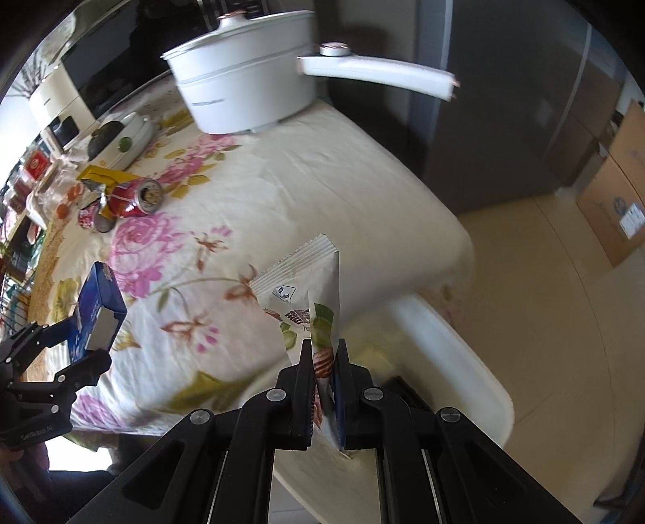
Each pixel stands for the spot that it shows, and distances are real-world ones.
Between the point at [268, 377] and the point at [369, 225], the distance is 15.7 cm.
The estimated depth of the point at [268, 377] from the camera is 18.4 cm.
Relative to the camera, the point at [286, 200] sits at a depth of 24.2 cm.
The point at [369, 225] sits 21.8 cm from the camera.
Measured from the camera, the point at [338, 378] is 8.8 cm away.
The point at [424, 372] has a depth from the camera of 32.2 cm.
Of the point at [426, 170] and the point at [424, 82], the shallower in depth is the point at [424, 82].
